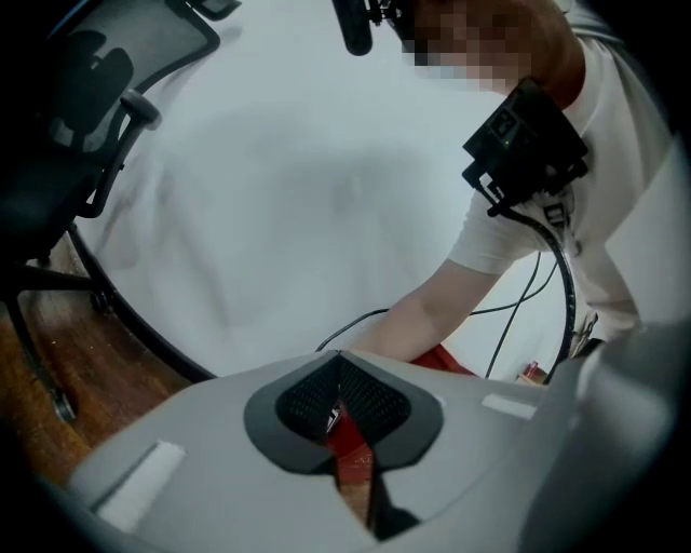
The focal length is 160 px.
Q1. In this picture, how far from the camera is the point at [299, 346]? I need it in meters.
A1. 0.359 m.

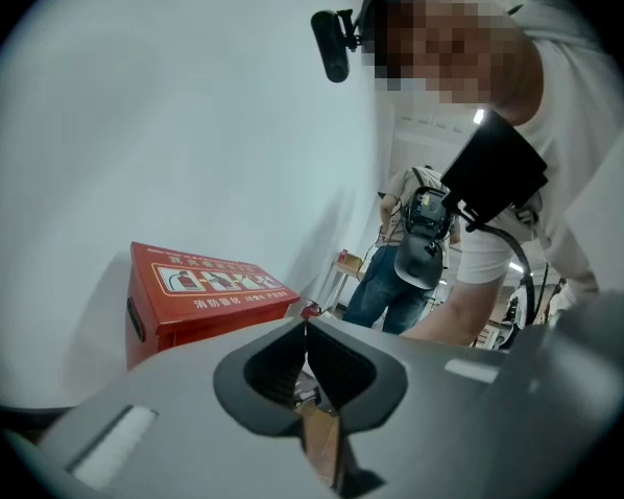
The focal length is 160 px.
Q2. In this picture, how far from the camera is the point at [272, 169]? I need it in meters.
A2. 0.420 m.

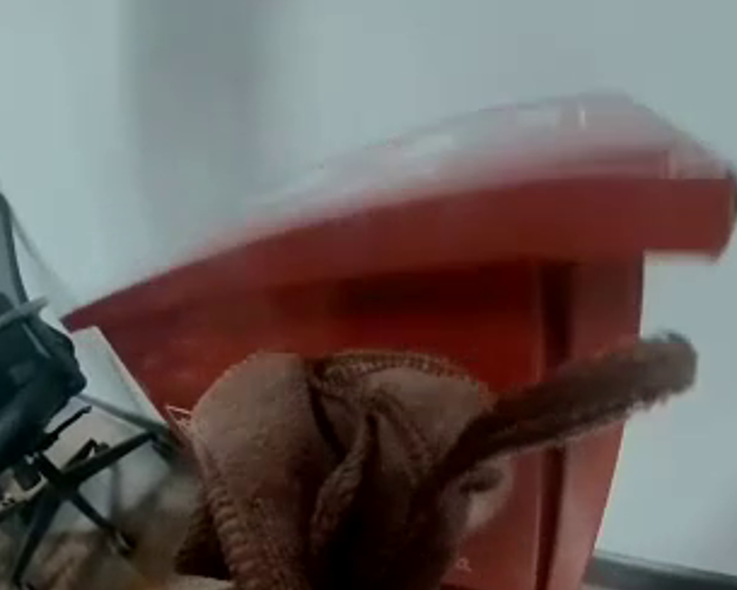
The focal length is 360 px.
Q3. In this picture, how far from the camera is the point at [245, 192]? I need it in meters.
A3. 0.363 m.

